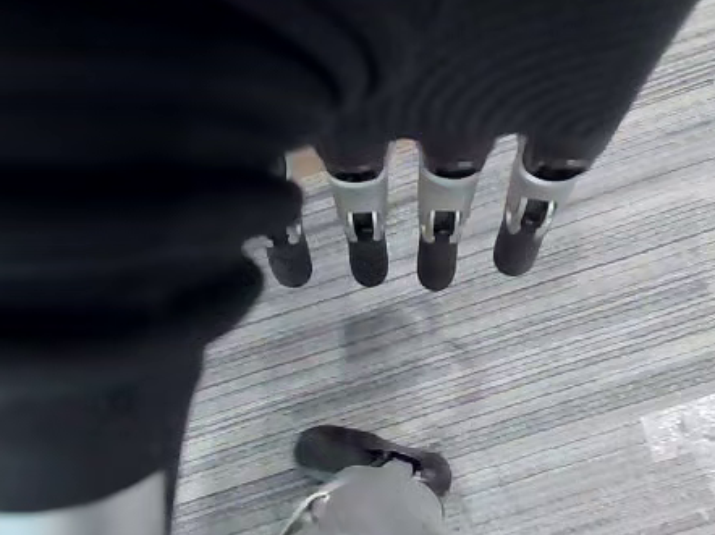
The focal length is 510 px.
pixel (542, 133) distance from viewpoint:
9.2 centimetres
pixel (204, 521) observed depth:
54.0 centimetres
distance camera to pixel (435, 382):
53.3 centimetres
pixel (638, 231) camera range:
53.3 centimetres
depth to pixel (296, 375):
56.0 centimetres
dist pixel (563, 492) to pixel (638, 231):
27.9 centimetres
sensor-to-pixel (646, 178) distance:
54.2 centimetres
